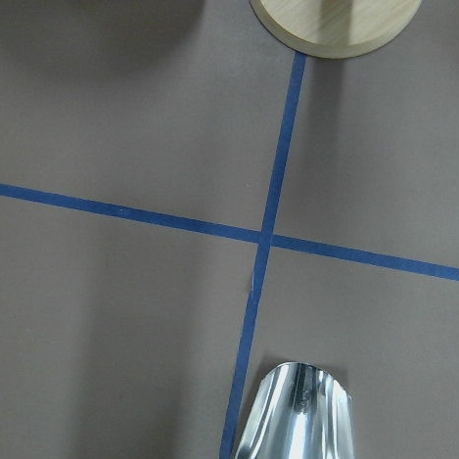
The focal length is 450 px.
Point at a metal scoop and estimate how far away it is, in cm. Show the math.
Position in the image: (298, 428)
Edge pixels: (250, 415), (350, 415)
Apparent size = 350 - 250 = 100 px
True size ≈ 7.9 cm
Depth = focal length * true size / apparent size = 450 * 7.9 / 100 = 35.5 cm
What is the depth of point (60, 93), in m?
0.386
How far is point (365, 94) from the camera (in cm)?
37.6
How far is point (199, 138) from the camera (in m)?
0.380
